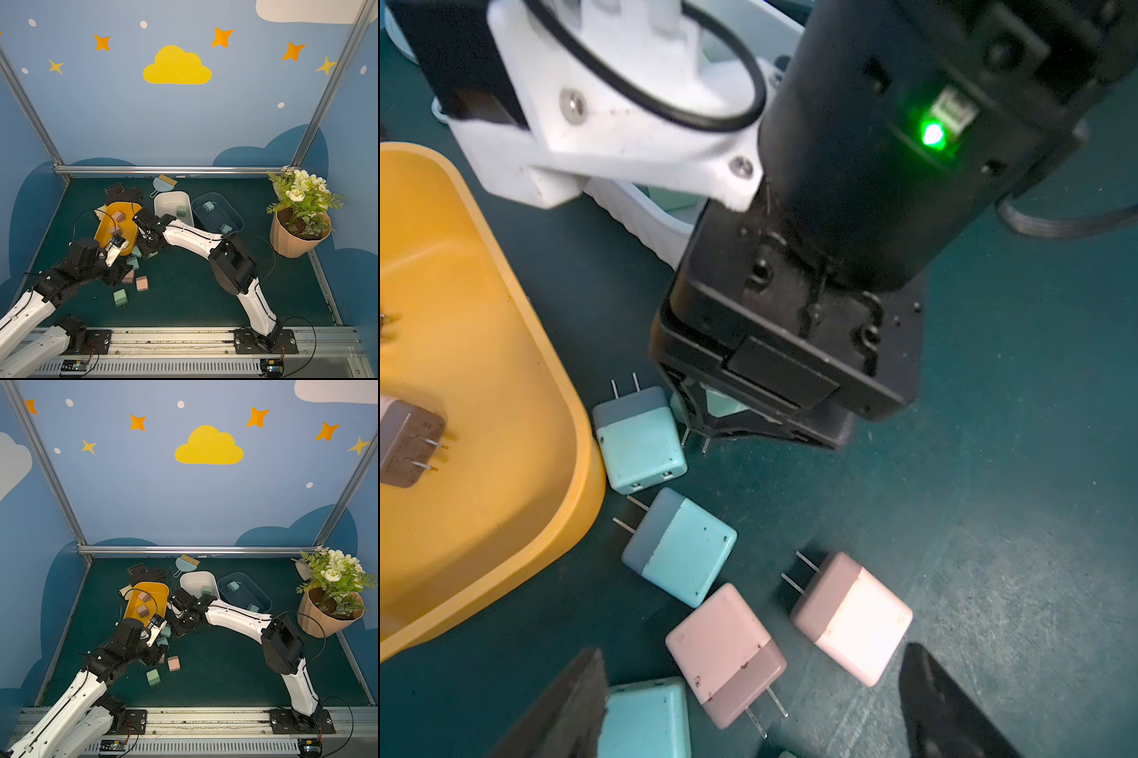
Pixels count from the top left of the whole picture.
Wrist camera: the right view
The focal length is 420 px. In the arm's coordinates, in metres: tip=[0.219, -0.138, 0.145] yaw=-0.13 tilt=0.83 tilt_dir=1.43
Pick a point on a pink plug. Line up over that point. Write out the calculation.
Pink plug: pixel (718, 643)
Spot straight below the gripper: (751, 607)
Gap right in the picture ≈ -0.015 m
Gap up in the picture ≈ -0.014 m
Picture right, in the arm's axes = (cos(yaw), sin(yaw)) = (cos(-0.13), sin(-0.13)) = (0.992, -0.130)
Picture up, in the arm's axes = (-sin(yaw), cos(yaw)) = (0.130, 0.992)
Move = gap right × picture right + gap up × picture up = -0.015 × (0.992, -0.130) + (-0.014) × (0.130, 0.992) = (-0.017, -0.012) m
Goal = tip + move = (0.219, -0.138) + (-0.017, -0.012) = (0.202, -0.150) m
Length of the move = √((-0.017)² + (-0.012)²) = 0.021 m
Lined up before moving (within 0.02 m)? 0.021 ≥ 0.02, so no
